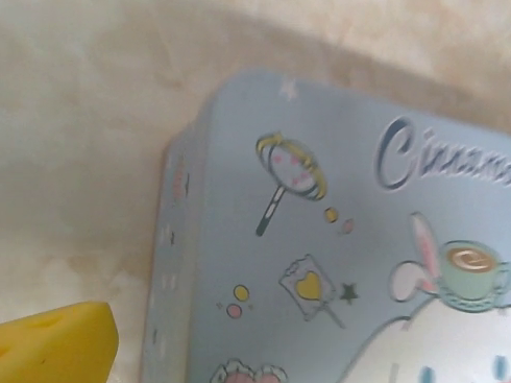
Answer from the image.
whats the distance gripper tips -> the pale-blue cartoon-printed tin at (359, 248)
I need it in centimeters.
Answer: 2.7 cm
